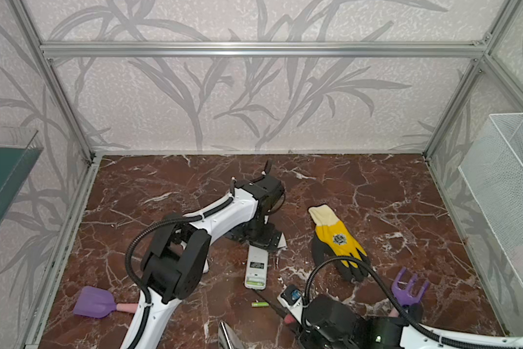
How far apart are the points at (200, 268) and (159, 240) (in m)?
0.086
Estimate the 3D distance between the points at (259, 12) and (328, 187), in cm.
55.9
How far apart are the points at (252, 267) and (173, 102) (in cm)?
56.5
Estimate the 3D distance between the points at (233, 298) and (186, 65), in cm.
66.2
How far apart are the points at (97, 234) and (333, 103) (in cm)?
82.8
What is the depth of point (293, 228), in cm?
106.0
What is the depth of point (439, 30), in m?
0.965
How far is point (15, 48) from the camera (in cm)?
89.9
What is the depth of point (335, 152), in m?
1.279
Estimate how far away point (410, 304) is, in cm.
87.4
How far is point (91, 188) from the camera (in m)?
1.167
